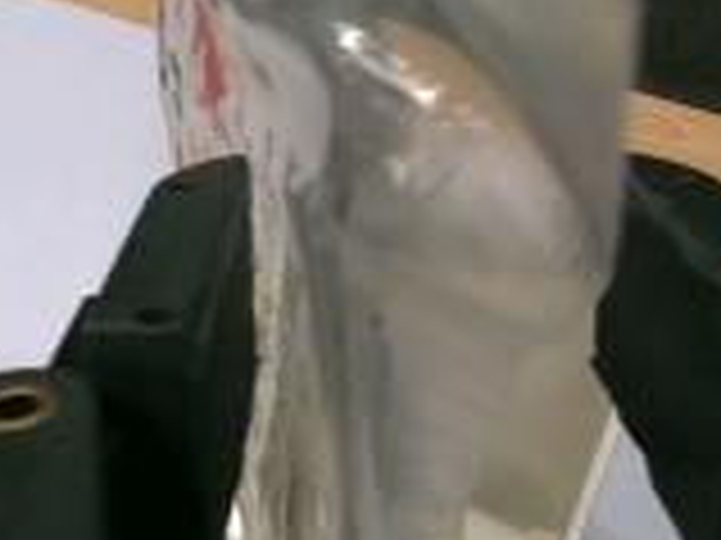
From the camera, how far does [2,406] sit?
0.228ft

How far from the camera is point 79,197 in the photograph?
385mm

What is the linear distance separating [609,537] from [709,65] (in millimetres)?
1260

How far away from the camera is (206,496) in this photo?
3.06 inches

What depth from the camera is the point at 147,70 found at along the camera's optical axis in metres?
0.432

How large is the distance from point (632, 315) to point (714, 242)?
0.012 metres

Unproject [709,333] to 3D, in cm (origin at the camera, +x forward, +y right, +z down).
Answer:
(8.0, 2.8, 0.5)

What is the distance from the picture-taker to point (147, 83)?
42.7 cm

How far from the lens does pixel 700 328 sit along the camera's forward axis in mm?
81

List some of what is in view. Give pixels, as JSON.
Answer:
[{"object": "bag", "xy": [401, 74]}]

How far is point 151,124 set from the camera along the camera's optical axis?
0.410 meters

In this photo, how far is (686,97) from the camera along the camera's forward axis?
138.4 centimetres

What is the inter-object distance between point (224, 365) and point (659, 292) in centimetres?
3.8

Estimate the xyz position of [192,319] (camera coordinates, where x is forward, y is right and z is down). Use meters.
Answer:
(0.075, -0.013, 0.004)
